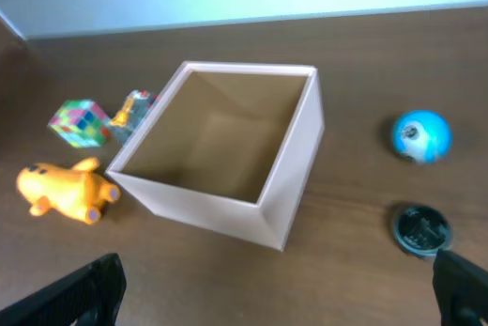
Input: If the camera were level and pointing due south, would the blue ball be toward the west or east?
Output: West.
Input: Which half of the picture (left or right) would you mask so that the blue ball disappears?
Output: Right.
